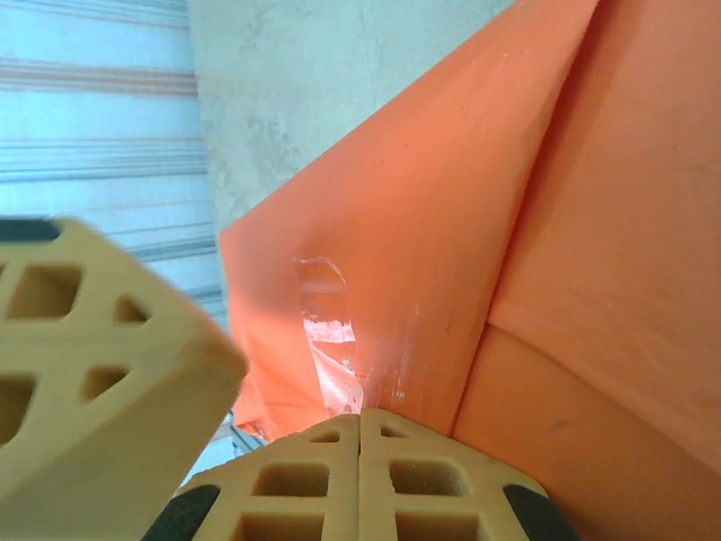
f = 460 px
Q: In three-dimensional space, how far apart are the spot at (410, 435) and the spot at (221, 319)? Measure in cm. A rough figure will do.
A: 66
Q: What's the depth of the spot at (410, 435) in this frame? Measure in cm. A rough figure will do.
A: 8
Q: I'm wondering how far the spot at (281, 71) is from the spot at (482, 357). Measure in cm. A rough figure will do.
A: 40
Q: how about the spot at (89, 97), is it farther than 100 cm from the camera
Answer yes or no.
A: No.
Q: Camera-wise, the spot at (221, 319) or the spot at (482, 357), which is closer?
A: spot at (482, 357)
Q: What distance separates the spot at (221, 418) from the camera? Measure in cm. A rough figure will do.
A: 8
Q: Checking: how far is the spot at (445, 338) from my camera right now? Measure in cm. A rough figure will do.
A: 7
